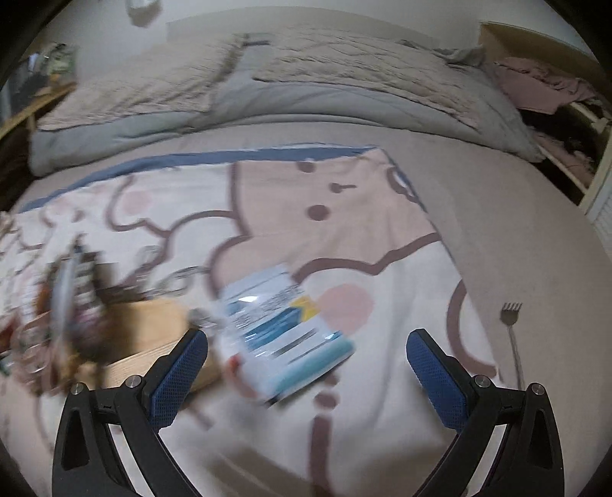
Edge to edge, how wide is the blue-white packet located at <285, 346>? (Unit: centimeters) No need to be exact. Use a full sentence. The width of the blue-white packet located at <285, 346> is 6 centimeters.
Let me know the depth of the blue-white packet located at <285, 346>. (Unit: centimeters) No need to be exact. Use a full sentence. The z-distance from the camera to the blue-white packet located at <285, 346> is 14 centimeters.
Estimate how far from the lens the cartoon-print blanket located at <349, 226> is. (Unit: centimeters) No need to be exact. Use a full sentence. Relative to the camera, the cartoon-print blanket located at <349, 226> sits at a depth of 23 centimeters.
